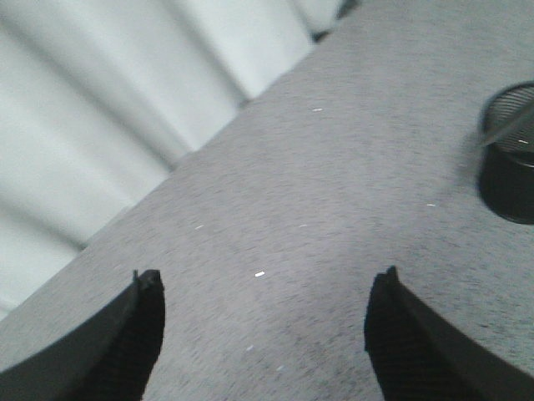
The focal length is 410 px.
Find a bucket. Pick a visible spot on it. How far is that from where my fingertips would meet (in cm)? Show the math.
Where the fingertips would meet: pixel (266, 300), depth ≈ 11.6 cm
Bucket: pixel (511, 175), depth ≈ 33.9 cm
Forward = object depth - fingertip depth = 33.9 - 11.6 = 22.3 cm
Right of the fingertips ≈ 19.9 cm
Down from the fingertips ≈ -4.0 cm
Total distance = sqrt(forward^2 + right^2 + down^2) = sqrt(22.3^2 + 19.9^2 + (-4.0)^2) = 30.2 cm
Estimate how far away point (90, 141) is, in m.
0.45
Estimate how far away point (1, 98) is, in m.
0.36
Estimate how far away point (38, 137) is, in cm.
40.5
